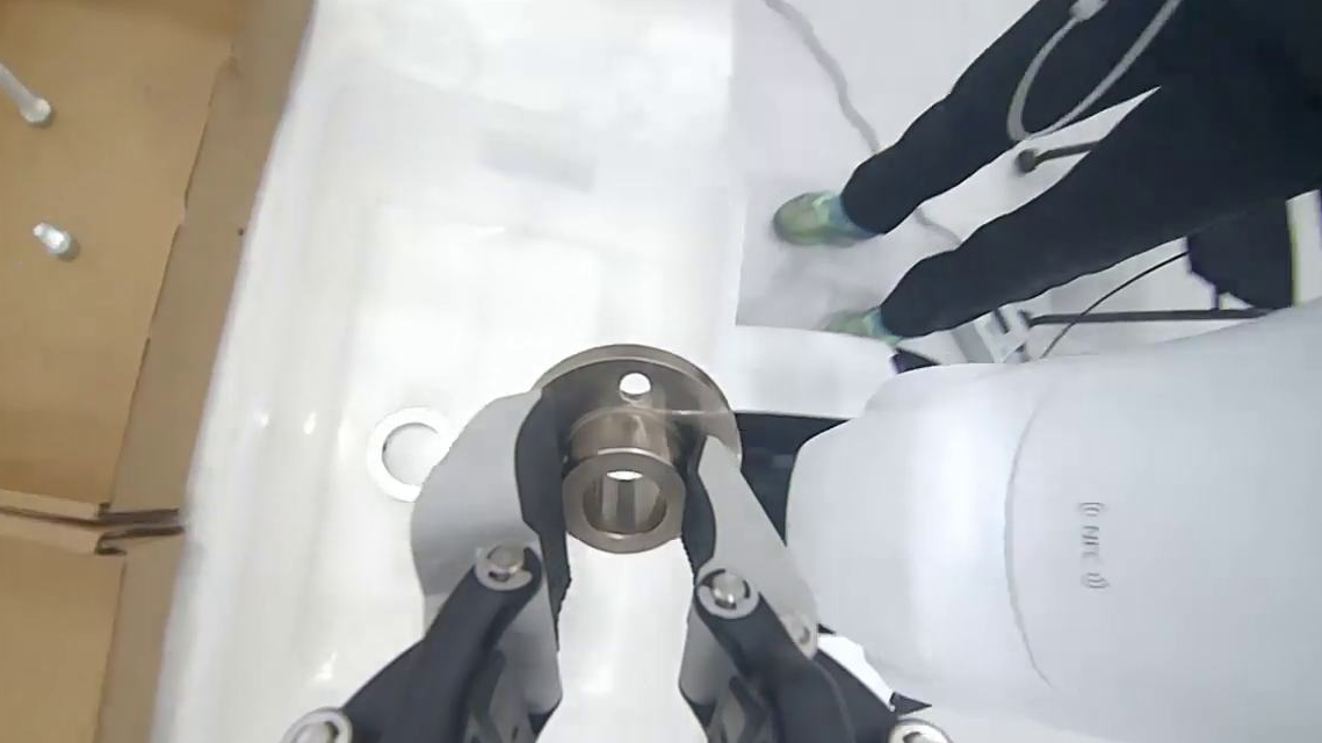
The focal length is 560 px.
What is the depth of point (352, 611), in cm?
29.5
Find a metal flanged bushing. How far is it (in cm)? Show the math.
Location: (631, 410)
Opposite edges: (626, 345), (665, 542)
Span in the image = √((665 - 626)² + (542 - 345)²) = 201 px
Physical span ≈ 4.8 cm
Depth = focal length · physical span / span in the image = 560 · 4.8 / 201 = 13.4 cm
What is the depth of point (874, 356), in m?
0.843
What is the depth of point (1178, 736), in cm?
22.0
